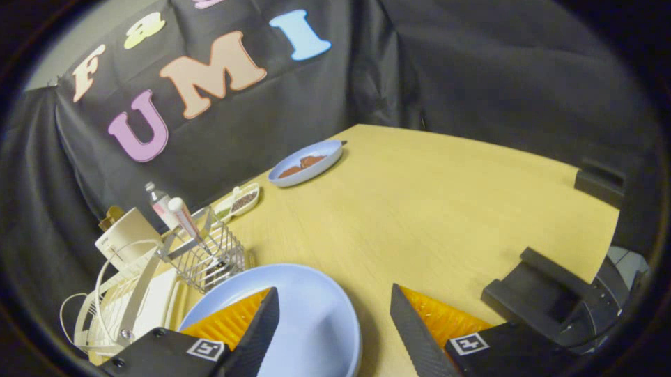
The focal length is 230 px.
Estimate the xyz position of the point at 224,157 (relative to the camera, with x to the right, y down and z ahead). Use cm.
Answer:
(-45.2, -15.0, 85.0)

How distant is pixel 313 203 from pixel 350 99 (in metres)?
0.631

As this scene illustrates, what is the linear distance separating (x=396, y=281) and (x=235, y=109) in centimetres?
87.9

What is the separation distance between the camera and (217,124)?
0.788 metres

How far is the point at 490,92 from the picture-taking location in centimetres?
59.9

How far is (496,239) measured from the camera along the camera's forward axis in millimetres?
167

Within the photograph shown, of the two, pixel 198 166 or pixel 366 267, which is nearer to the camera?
pixel 366 267

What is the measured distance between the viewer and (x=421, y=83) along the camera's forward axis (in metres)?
0.830

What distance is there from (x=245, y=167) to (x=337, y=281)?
0.804 meters

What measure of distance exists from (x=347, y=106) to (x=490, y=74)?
573mm

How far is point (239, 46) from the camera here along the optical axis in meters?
0.678

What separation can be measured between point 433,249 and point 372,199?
14.1 centimetres

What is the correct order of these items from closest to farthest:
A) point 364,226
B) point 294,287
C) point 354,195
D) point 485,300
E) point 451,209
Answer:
point 485,300 < point 294,287 < point 451,209 < point 364,226 < point 354,195

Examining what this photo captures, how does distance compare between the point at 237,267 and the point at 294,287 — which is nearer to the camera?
the point at 294,287

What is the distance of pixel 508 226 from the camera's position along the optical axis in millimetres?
171

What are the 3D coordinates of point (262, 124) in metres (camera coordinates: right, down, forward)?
(-0.287, -0.293, 0.837)

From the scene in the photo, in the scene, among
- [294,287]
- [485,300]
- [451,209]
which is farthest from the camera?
[451,209]

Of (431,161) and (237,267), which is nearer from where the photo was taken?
(237,267)

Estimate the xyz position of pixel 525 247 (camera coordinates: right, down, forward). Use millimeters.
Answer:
(167, 55, 141)

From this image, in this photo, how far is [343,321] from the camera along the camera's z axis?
0.487 feet

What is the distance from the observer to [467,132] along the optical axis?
0.786m

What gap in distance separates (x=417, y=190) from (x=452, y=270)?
15.2 cm

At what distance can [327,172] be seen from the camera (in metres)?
0.491
